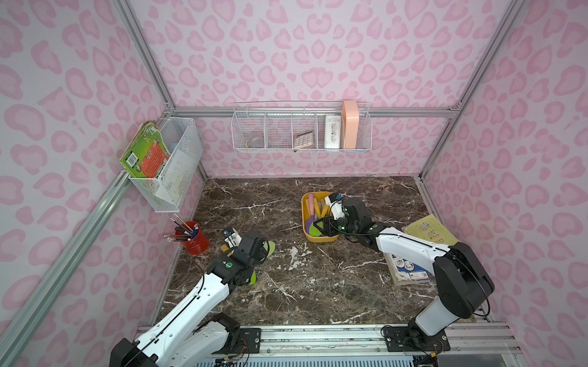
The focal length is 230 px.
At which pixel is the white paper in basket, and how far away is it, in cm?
(178, 165), 87.1 cm
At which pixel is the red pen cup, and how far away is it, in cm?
(195, 241), 89.1 cm
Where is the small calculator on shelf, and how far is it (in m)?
(305, 139), 0.960 m
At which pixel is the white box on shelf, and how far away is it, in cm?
(332, 123), 93.6 cm
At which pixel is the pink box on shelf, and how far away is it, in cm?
(351, 113), 82.8 cm
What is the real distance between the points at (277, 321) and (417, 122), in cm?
101.2
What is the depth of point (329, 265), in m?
0.921
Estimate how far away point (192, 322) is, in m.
0.460
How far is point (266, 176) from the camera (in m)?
1.269
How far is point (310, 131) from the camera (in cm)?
100.4
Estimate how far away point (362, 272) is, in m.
0.897
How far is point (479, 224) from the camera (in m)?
0.903
